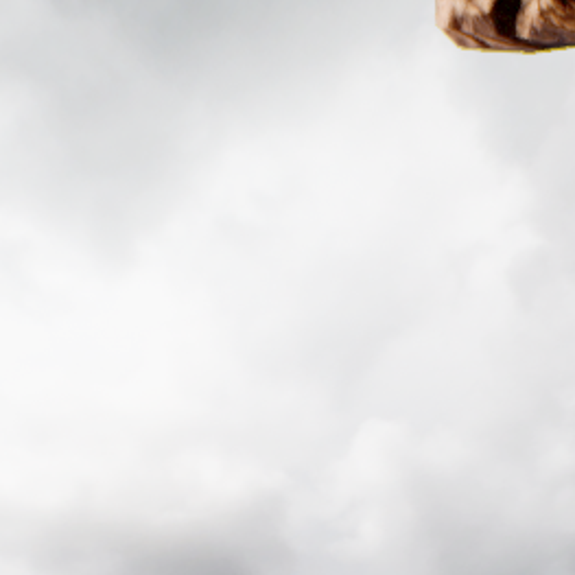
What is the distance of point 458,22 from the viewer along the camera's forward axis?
30.6ft

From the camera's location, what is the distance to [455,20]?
30.7 ft

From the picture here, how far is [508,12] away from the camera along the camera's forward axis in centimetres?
833

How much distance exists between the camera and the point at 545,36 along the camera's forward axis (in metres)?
7.80
